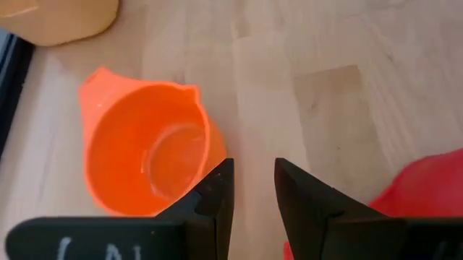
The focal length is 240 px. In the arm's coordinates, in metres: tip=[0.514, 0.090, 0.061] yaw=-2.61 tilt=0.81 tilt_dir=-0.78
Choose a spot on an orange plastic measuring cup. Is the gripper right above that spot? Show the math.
Orange plastic measuring cup: at (155, 146)
Going straight down, the gripper lands at: (270, 193)
Error right in the image ≈ -0.091 m
Error up in the image ≈ 0.039 m
Image right, in the arm's axes = (cos(yaw), sin(yaw)) = (cos(-2.61), sin(-2.61)) = (-0.862, -0.507)
Image up, in the arm's axes = (-sin(yaw), cos(yaw)) = (0.507, -0.862)
Move = error right × image right + error up × image up = -0.091 × (-0.862, -0.507) + 0.039 × (0.507, -0.862) = (0.098, 0.013) m
Goal = tip + move = (0.514, 0.090) + (0.098, 0.013) = (0.612, 0.103) m
Distance to move = √(0.098² + 0.013²) = 0.099 m
Lined up (within 0.02 m)? 0.099 ≥ 0.02, so no
